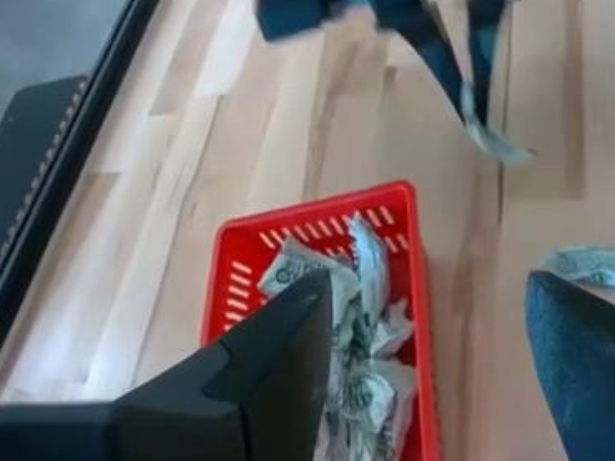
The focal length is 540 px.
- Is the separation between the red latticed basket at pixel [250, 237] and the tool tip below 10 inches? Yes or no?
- Yes.
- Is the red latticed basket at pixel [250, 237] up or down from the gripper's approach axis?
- Down.
